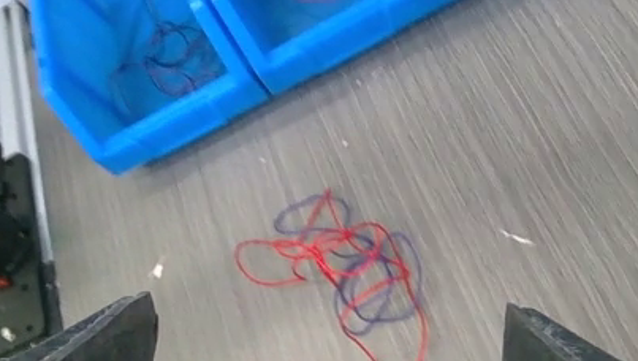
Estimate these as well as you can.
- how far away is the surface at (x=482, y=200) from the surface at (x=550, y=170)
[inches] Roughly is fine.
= 2
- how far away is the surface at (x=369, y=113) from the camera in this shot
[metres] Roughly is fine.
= 0.56
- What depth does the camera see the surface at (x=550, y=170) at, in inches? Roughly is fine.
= 19
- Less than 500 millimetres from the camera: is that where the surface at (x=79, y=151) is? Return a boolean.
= false
